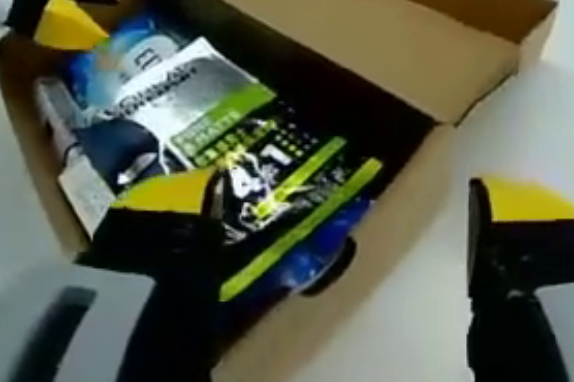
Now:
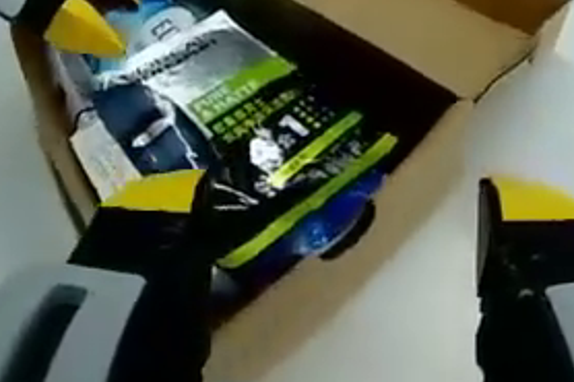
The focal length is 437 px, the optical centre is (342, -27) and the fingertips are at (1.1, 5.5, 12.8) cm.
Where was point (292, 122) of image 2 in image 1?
[274, 152]
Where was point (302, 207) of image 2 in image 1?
[288, 238]
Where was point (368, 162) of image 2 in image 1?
[352, 190]
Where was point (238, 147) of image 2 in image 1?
[223, 177]
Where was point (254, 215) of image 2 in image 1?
[241, 249]
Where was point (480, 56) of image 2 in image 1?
[461, 76]
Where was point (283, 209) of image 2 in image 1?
[269, 241]
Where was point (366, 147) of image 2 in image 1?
[349, 174]
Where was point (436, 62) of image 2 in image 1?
[417, 86]
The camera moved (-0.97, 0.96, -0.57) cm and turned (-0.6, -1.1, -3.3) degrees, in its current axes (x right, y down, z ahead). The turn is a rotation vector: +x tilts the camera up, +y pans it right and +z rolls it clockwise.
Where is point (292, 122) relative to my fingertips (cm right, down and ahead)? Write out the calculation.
Same point in image 1: (274, 152)
Lens distortion: too large to triangulate
Depth by eye ≈ 21.3 cm
Right of the camera ≈ -2.6 cm
Down from the camera ≈ 7.6 cm
From the fingertips = (right, down, depth) - fingertips = (-2.6, 7.6, 21.3) - (1.1, 5.5, 12.8) = (-3.7, 2.1, 8.5) cm
If I closed now, would that point be between the fingertips? no
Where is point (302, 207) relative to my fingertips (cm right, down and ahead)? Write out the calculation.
Same point in image 1: (288, 238)
Lens distortion: too large to triangulate
Depth by eye ≈ 16.9 cm
Right of the camera ≈ -1.7 cm
Down from the camera ≈ 10.1 cm
From the fingertips = (right, down, depth) - fingertips = (-1.7, 10.1, 16.9) - (1.1, 5.5, 12.8) = (-2.8, 4.6, 4.1) cm
If I closed now, would that point be between the fingertips? no
